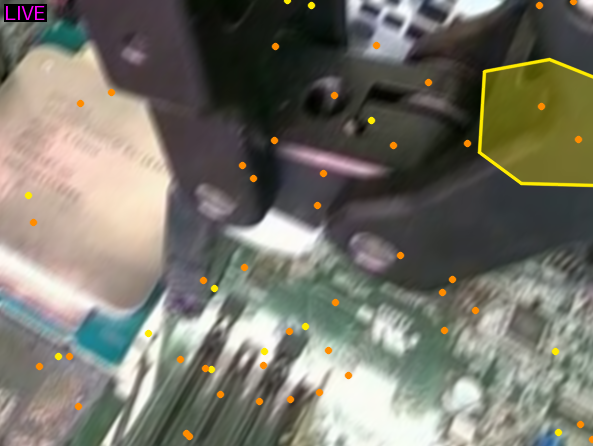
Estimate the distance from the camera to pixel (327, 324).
The camera sees pixel (327, 324) at a depth of 0.293 meters.
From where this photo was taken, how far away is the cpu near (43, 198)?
The camera sees the cpu near (43, 198) at a depth of 0.141 meters.
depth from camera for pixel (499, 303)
Pixel (499, 303) sits 0.309 meters from the camera.
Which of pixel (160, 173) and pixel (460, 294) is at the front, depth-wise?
Of pixel (460, 294) and pixel (160, 173), the one nearer the lens is pixel (160, 173).
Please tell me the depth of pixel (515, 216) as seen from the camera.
The image puts pixel (515, 216) at a depth of 0.092 meters.
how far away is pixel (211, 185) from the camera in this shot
Pixel (211, 185) sits 0.107 meters from the camera.
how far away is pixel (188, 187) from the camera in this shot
The camera sees pixel (188, 187) at a depth of 0.110 meters.
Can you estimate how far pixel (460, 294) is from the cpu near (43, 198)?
The distance separating the cpu near (43, 198) and pixel (460, 294) is roughly 0.192 meters.
